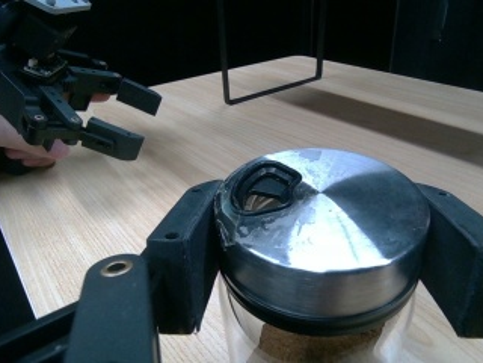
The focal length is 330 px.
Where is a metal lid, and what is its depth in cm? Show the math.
Position in the image: (323, 212)
Endpoints: (221, 241), (423, 241)
Span in the image = 423 − 221 = 202 px
True span ≈ 4.6 cm
Depth = focal length × true span ÷ span in the image = 330 × 4.6 ÷ 202 = 7.5 cm
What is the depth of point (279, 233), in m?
0.074
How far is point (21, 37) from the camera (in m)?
0.212
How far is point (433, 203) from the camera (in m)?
0.084
